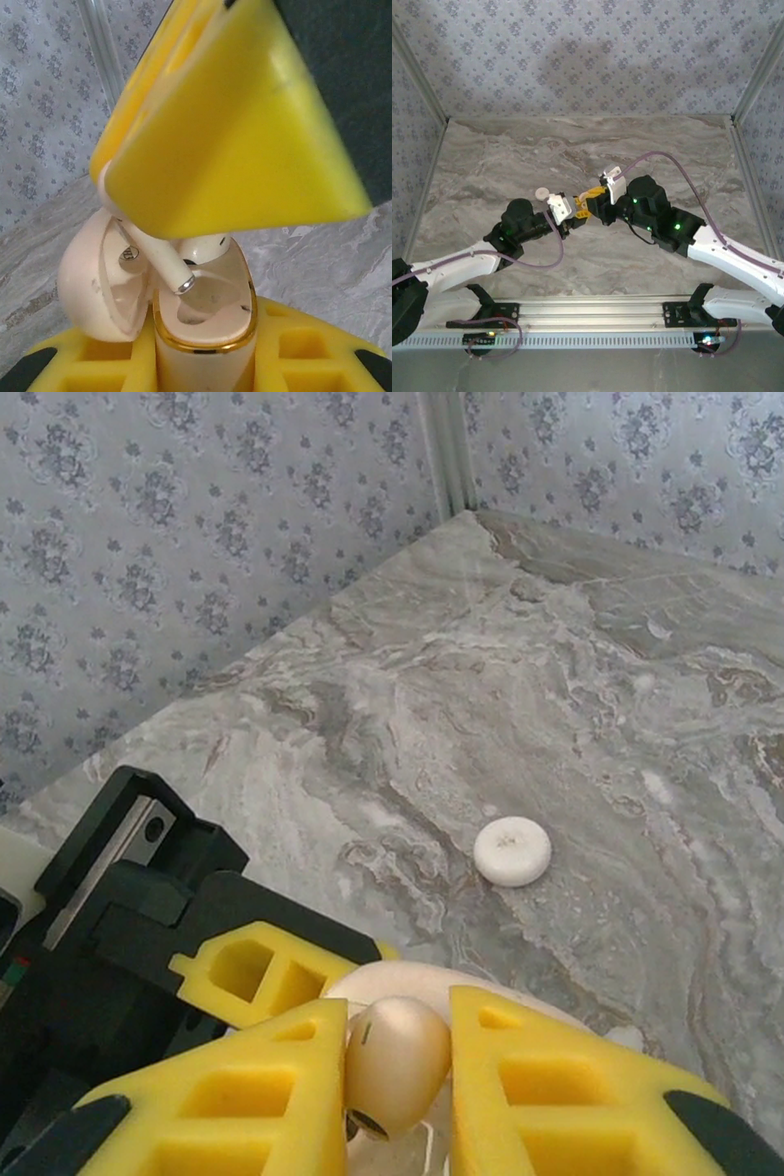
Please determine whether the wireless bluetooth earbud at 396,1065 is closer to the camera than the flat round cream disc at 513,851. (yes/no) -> Yes.
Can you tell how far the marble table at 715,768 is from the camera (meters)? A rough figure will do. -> 0.43 m.
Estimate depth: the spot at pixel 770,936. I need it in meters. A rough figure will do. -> 0.35 m.
